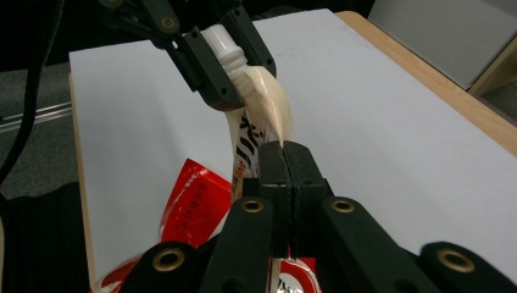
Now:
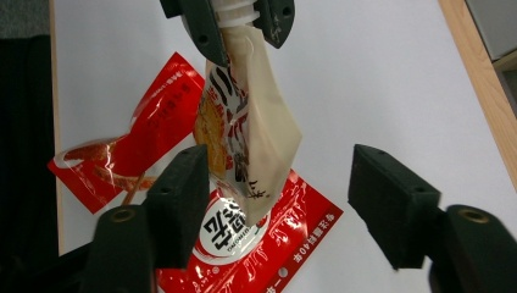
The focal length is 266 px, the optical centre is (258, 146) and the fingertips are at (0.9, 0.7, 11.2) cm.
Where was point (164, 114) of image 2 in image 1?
[188, 214]
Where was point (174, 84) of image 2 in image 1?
[192, 186]
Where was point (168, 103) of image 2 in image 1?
[190, 203]
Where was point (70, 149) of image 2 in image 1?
[105, 275]
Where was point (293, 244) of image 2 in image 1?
out of view
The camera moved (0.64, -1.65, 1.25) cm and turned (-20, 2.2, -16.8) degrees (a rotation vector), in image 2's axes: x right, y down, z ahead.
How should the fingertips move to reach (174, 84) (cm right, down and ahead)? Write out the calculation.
Same point in image 1: (192, 186)
Lens distortion: small
Corrected for the turn = (192, 186) rotated by (20, -2.2, 16.8) degrees = (184, 70)
Disparity in y = 70 − 84 = -14 px
Pixels from centre = 70 − 146 = -76 px
Depth = (focal length × move down − pixels from centre × move ahead) ÷ disparity = (266 × (-1.65) − (-76) × 1.25) ÷ (-14) = (-438.9 − (-95)) ÷ (-14) = -343.9 ÷ (-14) = 24.6 cm
Right of the camera = (x − centre x) × depth ÷ focal length = (174 − 258) × 24.6 ÷ 266 = -7.8 cm
Down from the camera = (y − centre y) × depth ÷ focal length = (84 − 146) × 24.6 ÷ 266 = -5.7 cm
Offset = (right, down, depth) − fingertips = (-7.8, -5.7, 24.6) − (0.9, 0.7, 11.2) = (-8.7, -6.4, 13.4) cm
Would closing now pinch that exact spot? no
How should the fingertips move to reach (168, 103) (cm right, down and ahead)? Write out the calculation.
Same point in image 1: (190, 203)
Lens distortion: small
Corrected for the turn = (190, 203) rotated by (20, -2.2, 16.8) degrees = (179, 87)
Disparity in y = 87 − 103 = -16 px
Pixels from centre = 87 − 146 = -59 px
Depth = (focal length × move down − pixels from centre × move ahead) ÷ disparity = (266 × (-1.65) − (-59) × 1.25) ÷ (-16) = (-438.9 − (-73.75)) ÷ (-16) = -365.15 ÷ (-16) = 22.8 cm
Right of the camera = (x − centre x) × depth ÷ focal length = (168 − 258) × 22.8 ÷ 266 = -7.7 cm
Down from the camera = (y − centre y) × depth ÷ focal length = (103 − 146) × 22.8 ÷ 266 = -3.7 cm
Offset = (right, down, depth) − fingertips = (-7.7, -3.7, 22.8) − (0.9, 0.7, 11.2) = (-8.6, -4.4, 11.6) cm
Would closing now pinch that exact spot? no
